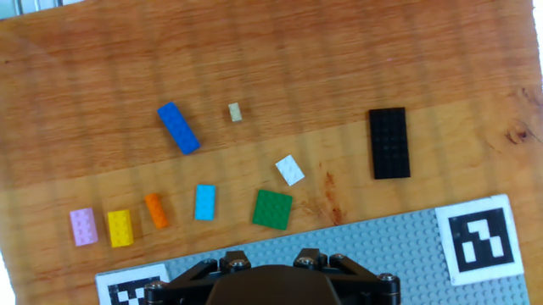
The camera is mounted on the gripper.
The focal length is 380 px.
Query: Compared with the blue brick at x=174, y=121, which side is the green Lego block at x=274, y=202 on in the image, left or right? Return JSON.
Result: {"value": "right"}
Query: Quick one: the green Lego block at x=274, y=202 narrower than 5 cm? Return JSON.
Result: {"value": true}
Query: In image coordinates, must the grey baseplate at x=393, y=244 move up or down to reach the blue brick at x=174, y=121? Return JSON.
Result: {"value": "up"}
Query: What horizontal direction, left or right, takes the blue brick at x=174, y=121 to the grey baseplate at x=393, y=244 in this picture? Return JSON.
Result: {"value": "right"}
Query: with the green Lego block at x=274, y=202 as reference, is the blue brick at x=174, y=121 up or down in the image
Return JSON.
Result: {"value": "up"}
